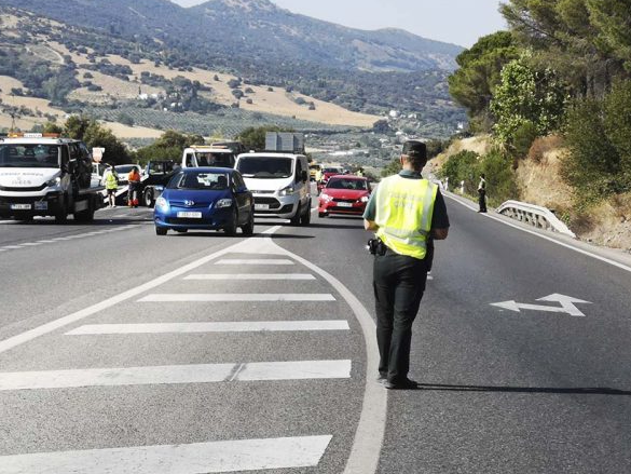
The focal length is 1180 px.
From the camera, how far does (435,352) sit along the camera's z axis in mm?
10251

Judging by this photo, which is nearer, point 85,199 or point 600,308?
point 600,308

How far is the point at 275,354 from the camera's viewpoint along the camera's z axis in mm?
9820

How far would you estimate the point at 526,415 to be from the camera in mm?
7633

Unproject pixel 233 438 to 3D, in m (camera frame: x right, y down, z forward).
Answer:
(-0.47, 1.15, 6.72)

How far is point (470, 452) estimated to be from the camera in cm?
654

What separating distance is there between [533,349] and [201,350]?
9.83ft

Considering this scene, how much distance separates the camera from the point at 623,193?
34.4m

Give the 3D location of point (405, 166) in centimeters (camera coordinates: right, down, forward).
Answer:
(65, -51, 859)

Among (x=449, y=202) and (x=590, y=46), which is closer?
(x=590, y=46)

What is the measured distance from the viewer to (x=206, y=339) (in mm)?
10656

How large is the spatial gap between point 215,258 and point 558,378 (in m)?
11.7

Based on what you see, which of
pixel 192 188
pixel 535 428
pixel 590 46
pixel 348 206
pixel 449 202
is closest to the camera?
pixel 535 428

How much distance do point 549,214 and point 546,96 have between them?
3104 centimetres

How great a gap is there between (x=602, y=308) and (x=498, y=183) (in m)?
44.9

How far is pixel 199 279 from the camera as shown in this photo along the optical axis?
53.9 ft

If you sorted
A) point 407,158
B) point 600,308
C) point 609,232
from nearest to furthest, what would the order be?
point 407,158, point 600,308, point 609,232

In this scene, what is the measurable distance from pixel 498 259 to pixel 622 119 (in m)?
14.6

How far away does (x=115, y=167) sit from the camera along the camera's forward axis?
5235 cm

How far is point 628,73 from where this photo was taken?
48.3 m

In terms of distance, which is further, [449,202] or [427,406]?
[449,202]

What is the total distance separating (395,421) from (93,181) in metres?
32.2

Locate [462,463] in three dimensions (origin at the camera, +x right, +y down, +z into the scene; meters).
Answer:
(0.78, 1.21, 6.29)
